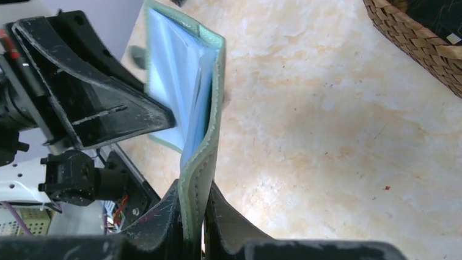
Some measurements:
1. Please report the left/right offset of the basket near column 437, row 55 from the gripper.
16.0 centimeters to the right
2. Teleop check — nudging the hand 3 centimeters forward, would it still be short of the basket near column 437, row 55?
yes
